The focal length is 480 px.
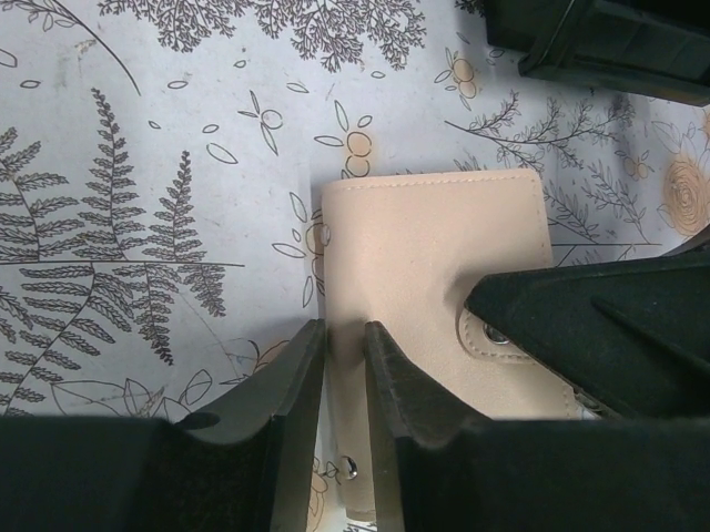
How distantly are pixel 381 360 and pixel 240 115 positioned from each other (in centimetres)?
8.9

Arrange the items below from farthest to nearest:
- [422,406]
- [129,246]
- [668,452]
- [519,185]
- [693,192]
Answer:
[693,192]
[519,185]
[129,246]
[422,406]
[668,452]

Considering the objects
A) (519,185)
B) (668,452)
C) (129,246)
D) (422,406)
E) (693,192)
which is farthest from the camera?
(693,192)

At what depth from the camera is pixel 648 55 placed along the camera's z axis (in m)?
0.19

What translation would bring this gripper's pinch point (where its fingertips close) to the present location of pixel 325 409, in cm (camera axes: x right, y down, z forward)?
(-0.6, 2.6, 0.2)

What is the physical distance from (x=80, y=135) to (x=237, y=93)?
4.7cm

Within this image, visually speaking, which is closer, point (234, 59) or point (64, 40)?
point (64, 40)

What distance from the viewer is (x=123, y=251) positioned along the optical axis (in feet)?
0.43

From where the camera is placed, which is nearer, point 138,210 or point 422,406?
point 422,406

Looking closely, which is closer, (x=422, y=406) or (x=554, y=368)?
(x=422, y=406)

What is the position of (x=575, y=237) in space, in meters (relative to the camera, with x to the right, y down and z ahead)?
(0.098, -0.013, 0.212)

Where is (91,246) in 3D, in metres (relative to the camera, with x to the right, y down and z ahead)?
(-0.071, -0.005, 0.126)

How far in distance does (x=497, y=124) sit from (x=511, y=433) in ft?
0.61

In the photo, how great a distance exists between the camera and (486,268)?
6.13 inches

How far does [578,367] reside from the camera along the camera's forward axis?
136mm

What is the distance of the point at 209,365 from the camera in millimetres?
137

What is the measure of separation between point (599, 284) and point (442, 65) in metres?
0.10

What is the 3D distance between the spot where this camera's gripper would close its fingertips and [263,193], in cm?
5.0

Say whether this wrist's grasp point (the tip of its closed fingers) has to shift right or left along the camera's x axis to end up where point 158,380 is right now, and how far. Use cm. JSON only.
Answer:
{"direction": "left", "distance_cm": 5.1}

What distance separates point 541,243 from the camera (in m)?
0.16

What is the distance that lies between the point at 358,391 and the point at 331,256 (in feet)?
0.14

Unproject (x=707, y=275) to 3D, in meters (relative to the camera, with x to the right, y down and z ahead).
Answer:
(0.100, 0.003, 0.135)

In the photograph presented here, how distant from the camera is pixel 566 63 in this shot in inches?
6.72

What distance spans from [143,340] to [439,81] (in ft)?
0.46

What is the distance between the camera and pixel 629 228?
230mm

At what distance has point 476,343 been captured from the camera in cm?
15.3

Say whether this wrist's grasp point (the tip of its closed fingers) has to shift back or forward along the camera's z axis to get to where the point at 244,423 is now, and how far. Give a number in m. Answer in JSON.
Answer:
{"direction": "back", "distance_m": 0.078}
